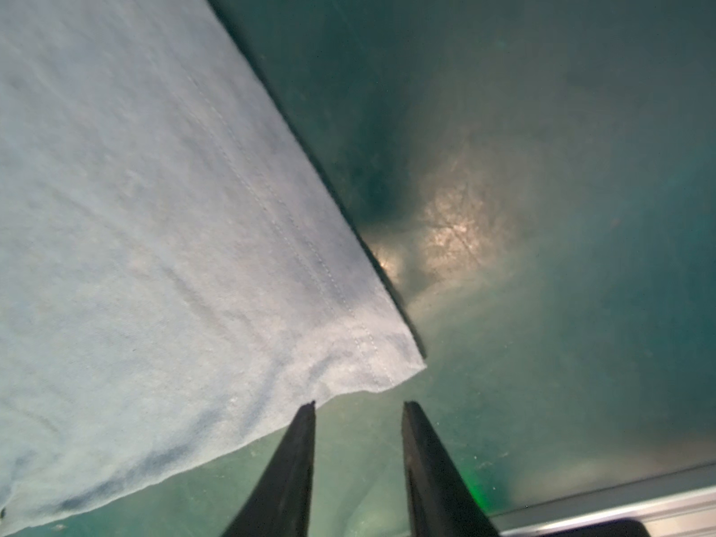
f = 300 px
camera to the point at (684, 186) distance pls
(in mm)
The z-distance from the camera to the point at (684, 186) is 92 millimetres.
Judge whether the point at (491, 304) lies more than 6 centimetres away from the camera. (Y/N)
Y
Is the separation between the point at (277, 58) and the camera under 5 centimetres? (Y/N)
N
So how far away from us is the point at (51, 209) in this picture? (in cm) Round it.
In this image, the depth of the point at (51, 209) is roughly 10 centimetres.
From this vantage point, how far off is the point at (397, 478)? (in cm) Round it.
From the viewpoint of this photo, the point at (397, 478) is 17 centimetres away.
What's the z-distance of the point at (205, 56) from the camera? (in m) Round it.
The distance between the lens and the point at (205, 56) is 0.08 metres.
